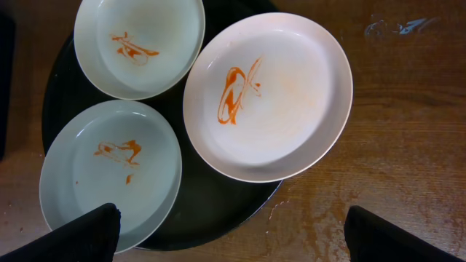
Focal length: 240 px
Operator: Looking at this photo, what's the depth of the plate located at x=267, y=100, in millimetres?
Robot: approximately 271 millimetres
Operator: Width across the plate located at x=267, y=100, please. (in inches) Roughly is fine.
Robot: approximately 7 inches
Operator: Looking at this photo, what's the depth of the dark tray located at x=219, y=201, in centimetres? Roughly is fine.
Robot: approximately 28 centimetres
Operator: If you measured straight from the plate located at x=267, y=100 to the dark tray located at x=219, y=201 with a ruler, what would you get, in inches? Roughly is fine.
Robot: approximately 5 inches
